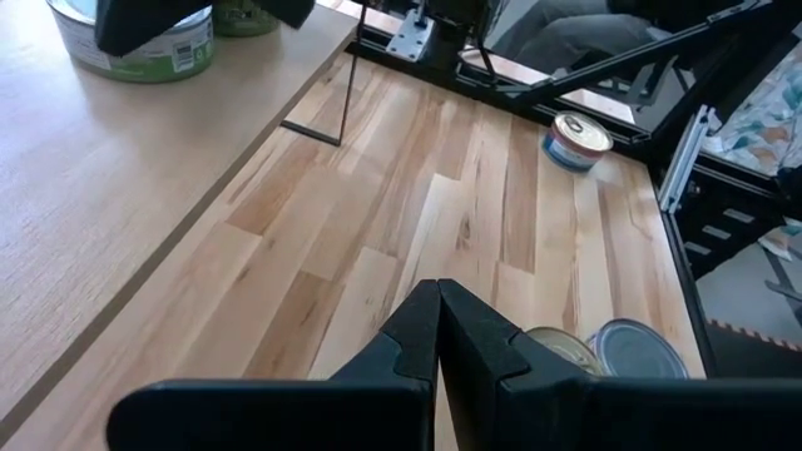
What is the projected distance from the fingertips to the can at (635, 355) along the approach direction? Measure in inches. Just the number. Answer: 7.8
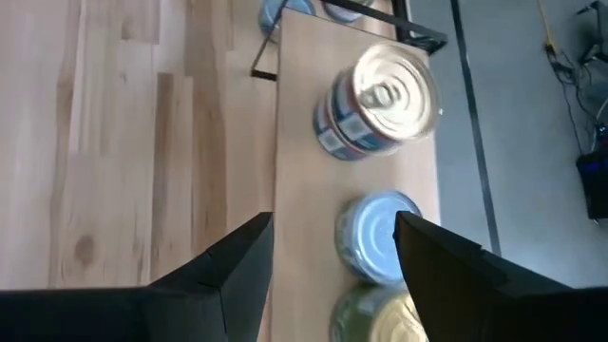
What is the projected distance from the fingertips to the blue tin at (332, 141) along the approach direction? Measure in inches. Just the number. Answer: 7.2
